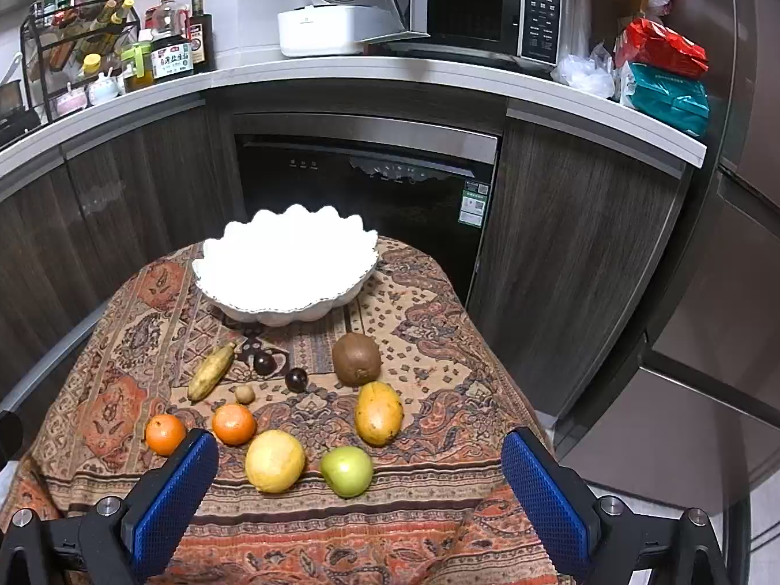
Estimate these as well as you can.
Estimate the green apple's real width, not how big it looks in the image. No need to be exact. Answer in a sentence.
The estimated width of the green apple is 2 inches.

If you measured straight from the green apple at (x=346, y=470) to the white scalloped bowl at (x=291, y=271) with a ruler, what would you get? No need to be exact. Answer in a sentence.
The estimated distance from the white scalloped bowl to the green apple is 15 inches.

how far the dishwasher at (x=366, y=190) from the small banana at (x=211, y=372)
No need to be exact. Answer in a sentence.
A string stretched from the dishwasher to the small banana would measure 19 inches.

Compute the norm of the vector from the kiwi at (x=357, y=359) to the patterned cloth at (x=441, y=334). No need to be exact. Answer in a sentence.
The kiwi and the patterned cloth are 6 inches apart.

